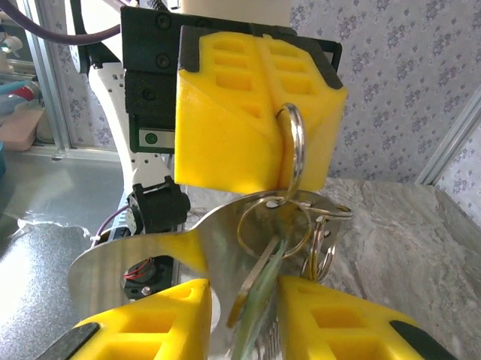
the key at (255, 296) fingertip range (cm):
0.9
